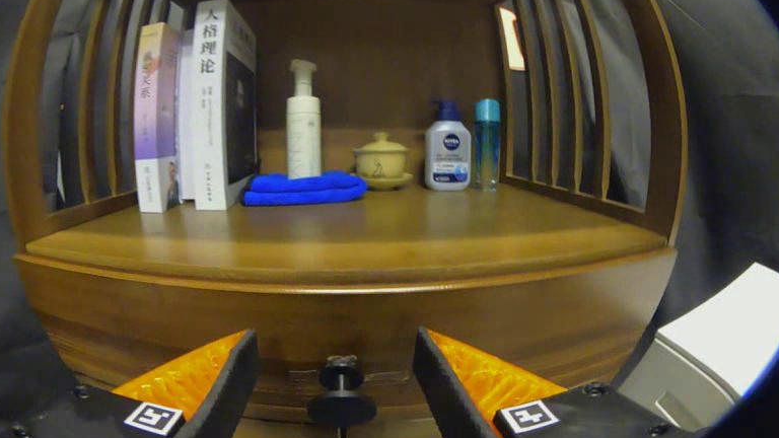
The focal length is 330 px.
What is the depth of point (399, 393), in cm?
18.4
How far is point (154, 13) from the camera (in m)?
0.35
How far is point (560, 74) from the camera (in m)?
0.33
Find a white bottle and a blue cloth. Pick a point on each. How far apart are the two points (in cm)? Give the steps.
White bottle: pixel (304, 103), depth ≈ 39.6 cm
Blue cloth: pixel (340, 188), depth ≈ 36.1 cm
Difference across the image ≈ 13.1 cm
Depth difference = 39.6 − 36.1 = 3.5 cm
Straight-line distance = √(difference across the image² + depth difference²) = √(13.1² + 3.5²) = 13.6 cm
